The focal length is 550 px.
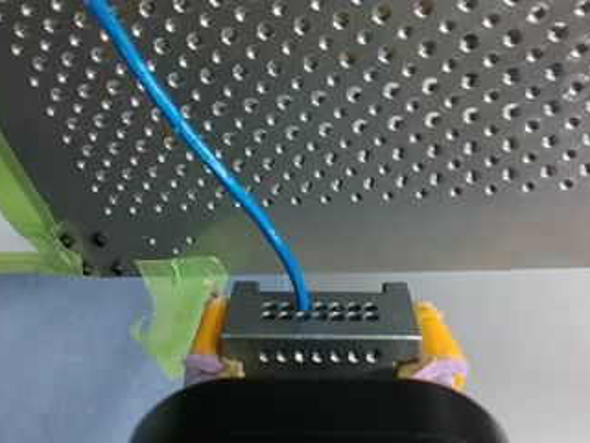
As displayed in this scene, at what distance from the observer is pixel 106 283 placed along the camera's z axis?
58.6 cm

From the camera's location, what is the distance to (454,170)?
12.56 inches

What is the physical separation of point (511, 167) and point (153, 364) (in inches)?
17.69

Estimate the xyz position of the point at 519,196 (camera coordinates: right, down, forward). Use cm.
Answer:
(13.1, -1.5, 32.2)

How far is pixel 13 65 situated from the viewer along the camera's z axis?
0.34 metres

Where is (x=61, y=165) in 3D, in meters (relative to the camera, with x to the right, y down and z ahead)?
(-0.157, -0.038, 0.382)

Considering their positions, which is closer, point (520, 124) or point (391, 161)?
point (520, 124)

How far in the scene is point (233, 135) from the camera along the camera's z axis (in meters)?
0.34

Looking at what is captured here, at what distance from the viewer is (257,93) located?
0.31 meters

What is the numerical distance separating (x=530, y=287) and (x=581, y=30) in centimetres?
17.6

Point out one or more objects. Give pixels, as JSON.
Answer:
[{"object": "connector", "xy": [318, 320]}]

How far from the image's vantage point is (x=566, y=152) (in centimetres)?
29.8

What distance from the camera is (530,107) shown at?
28.5cm

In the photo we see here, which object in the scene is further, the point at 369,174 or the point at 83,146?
the point at 83,146

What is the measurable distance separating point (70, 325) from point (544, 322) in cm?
47.1

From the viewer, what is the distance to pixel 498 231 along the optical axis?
341mm

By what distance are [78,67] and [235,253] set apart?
0.16 m

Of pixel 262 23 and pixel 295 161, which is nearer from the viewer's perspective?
pixel 262 23
